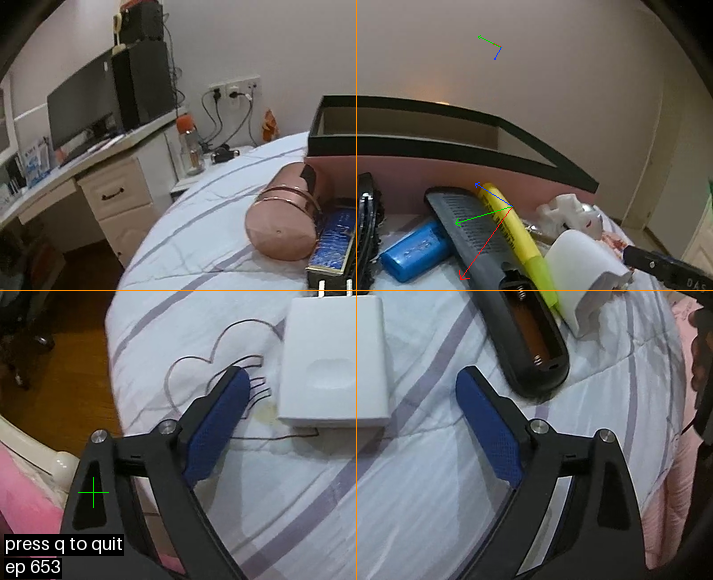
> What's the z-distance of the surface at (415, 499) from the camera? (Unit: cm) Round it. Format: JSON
{"answer_cm": 7}
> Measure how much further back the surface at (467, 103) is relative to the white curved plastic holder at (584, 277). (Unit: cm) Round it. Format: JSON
{"answer_cm": 96}
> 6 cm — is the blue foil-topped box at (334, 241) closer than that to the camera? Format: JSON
{"answer": false}
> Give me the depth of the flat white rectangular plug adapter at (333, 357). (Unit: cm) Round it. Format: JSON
{"answer_cm": 9}
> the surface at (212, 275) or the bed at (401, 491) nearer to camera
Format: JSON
{"answer": "bed at (401, 491)"}
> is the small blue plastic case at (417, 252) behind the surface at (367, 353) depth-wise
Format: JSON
{"answer": true}
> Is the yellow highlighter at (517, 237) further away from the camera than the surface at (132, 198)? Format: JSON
{"answer": false}
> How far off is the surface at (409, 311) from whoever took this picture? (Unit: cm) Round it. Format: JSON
{"answer_cm": 13}
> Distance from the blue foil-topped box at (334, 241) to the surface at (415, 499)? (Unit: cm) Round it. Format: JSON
{"answer_cm": 13}
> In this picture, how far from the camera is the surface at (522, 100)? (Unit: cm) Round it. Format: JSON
{"answer_cm": 104}
